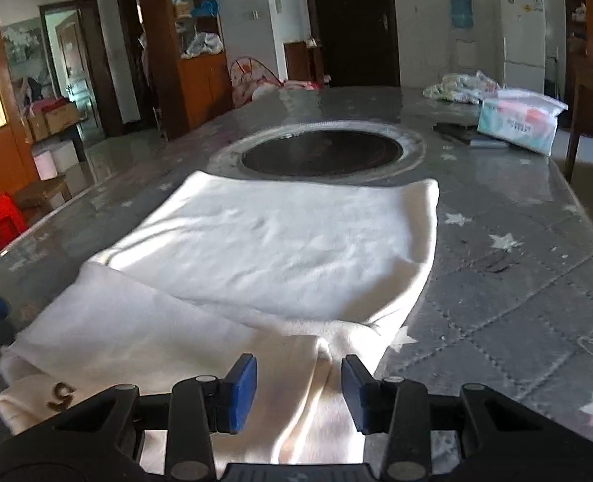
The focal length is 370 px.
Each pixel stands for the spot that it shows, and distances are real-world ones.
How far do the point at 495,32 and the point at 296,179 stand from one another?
4.089 metres

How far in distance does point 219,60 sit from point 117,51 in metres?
1.607

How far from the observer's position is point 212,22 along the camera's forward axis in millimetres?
3354

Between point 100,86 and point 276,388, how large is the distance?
5.141 meters

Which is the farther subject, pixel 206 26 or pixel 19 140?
pixel 206 26

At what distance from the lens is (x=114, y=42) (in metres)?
3.805

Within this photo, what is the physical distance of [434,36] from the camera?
138.99 inches

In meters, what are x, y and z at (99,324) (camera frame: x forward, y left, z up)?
(0.215, 0.130, -0.053)

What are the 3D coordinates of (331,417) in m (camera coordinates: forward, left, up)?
(0.134, -0.014, -0.070)

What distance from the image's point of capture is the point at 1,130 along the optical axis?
5.045 ft

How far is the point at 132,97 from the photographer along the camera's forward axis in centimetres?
414.4

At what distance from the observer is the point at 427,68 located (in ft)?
12.331

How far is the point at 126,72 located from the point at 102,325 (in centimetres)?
481.2

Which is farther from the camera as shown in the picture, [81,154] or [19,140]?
[81,154]

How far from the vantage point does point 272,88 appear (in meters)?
3.228

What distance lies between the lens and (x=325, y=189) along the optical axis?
373 mm

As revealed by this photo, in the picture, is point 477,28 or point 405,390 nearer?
point 405,390

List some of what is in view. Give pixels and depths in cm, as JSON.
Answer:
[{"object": "cream-white soft cloth garment", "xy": [258, 248], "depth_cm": 29.6}]
